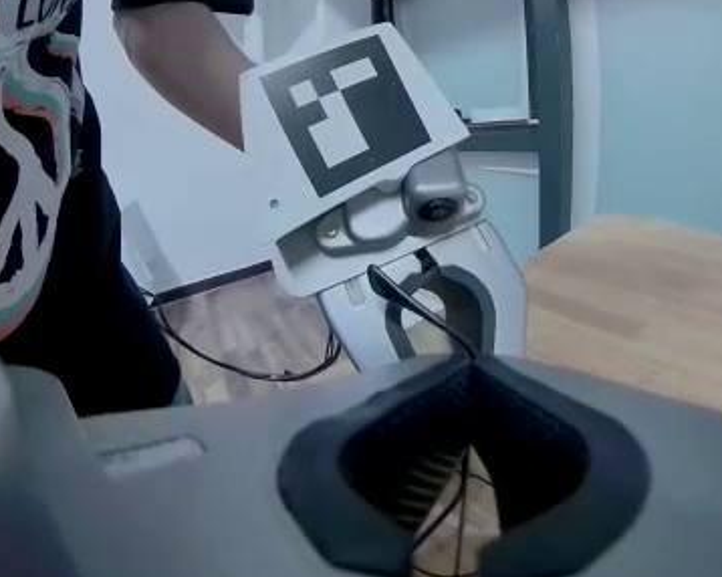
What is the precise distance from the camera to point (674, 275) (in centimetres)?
22.6

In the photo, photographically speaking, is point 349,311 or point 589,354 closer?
point 349,311

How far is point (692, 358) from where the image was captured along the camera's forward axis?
0.467ft

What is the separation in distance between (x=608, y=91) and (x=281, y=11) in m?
1.906

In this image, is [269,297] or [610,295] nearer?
[610,295]

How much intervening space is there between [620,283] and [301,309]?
1841 millimetres

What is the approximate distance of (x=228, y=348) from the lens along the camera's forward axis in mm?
1730

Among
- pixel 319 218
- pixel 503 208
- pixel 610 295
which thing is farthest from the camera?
pixel 503 208

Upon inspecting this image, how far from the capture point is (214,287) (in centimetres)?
236.0

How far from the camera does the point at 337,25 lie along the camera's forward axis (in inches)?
44.14

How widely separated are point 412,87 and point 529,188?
969 mm

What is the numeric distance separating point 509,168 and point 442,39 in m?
0.654

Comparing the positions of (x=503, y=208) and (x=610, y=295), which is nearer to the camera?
(x=610, y=295)

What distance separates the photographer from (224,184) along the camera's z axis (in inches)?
83.36

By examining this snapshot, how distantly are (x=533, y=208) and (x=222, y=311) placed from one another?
1.969m

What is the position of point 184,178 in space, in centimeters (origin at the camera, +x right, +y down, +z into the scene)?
(-123.4, -66.4, 199.6)

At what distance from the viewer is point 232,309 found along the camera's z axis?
2109 mm

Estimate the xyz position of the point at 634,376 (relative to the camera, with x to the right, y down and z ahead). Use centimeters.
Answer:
(17.6, 7.4, 15.7)

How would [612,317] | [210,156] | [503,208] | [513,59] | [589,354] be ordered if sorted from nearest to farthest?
[589,354] → [612,317] → [513,59] → [503,208] → [210,156]

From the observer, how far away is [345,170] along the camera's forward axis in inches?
4.47

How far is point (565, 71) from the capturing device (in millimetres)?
568

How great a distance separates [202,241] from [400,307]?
238.2 centimetres

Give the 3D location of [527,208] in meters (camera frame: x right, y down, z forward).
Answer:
(0.566, -0.261, 0.918)
